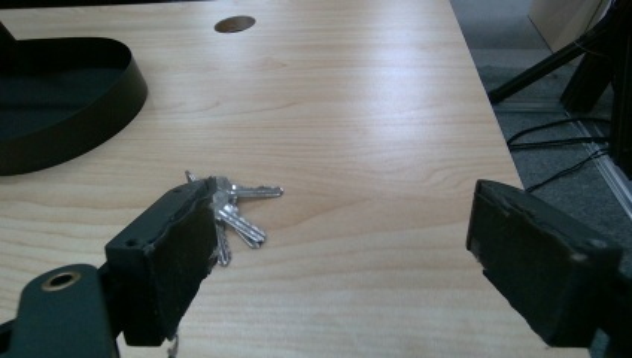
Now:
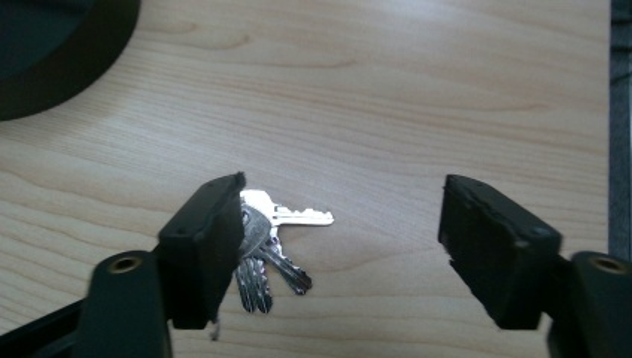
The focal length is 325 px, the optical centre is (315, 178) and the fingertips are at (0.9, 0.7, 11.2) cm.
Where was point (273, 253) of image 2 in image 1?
[232, 221]
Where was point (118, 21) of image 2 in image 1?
[128, 102]
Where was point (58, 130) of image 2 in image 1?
[73, 171]
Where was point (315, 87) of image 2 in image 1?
[266, 119]
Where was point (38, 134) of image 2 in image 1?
[57, 175]
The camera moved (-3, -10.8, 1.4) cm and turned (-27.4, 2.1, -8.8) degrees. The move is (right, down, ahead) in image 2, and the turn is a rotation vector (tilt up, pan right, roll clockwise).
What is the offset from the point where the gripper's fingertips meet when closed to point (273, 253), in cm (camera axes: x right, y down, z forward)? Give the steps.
Match in image 1: (232, 221)
Lens distortion: small
Corrected for the turn = (232, 221) rotated by (27.4, -2.1, 8.8) degrees = (220, 45)
Disparity in y = 45 − 253 = -208 px
Pixels from centre = 45 − 178 = -133 px
Depth = (focal length × move down − pixels from centre × move ahead) ÷ disparity = (325 × (-10.8) − (-133) × 1.4) ÷ (-208) = (-3510 − (-186.2)) ÷ (-208) = -3323.8 ÷ (-208) = 16.0 cm
Right of the camera = (x − centre x) × depth ÷ focal length = (273 − 315) × 16.0 ÷ 325 = -2.1 cm
Down from the camera = (y − centre y) × depth ÷ focal length = (253 − 178) × 16.0 ÷ 325 = 3.7 cm
From the fingertips = (right, down, depth) − fingertips = (-2.1, 3.7, 16.0) − (0.9, 0.7, 11.2) = (-3.0, 3.0, 4.8) cm
Between the fingers? no
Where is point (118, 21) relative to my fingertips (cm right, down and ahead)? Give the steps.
Match in image 1: (128, 102)
Lens distortion: small
Corrected for the turn = (128, 102) rotated by (27.4, -2.1, 8.8) degrees = (82, -150)
Disparity in y = -150 − 21 = -171 px
Pixels from centre = -150 − 178 = -328 px
Depth = (focal length × move down − pixels from centre × move ahead) ÷ disparity = (325 × (-10.8) − (-328) × 1.4) ÷ (-171) = (-3510 − (-459.2)) ÷ (-171) = -3050.8 ÷ (-171) = 17.8 cm
Right of the camera = (x − centre x) × depth ÷ focal length = (118 − 315) × 17.8 ÷ 325 = -10.8 cm
Down from the camera = (y − centre y) × depth ÷ focal length = (21 − 178) × 17.8 ÷ 325 = -8.6 cm
From the fingertips = (right, down, depth) − fingertips = (-10.8, -8.6, 17.8) − (0.9, 0.7, 11.2) = (-11.7, -9.3, 6.6) cm
Between the fingers? no
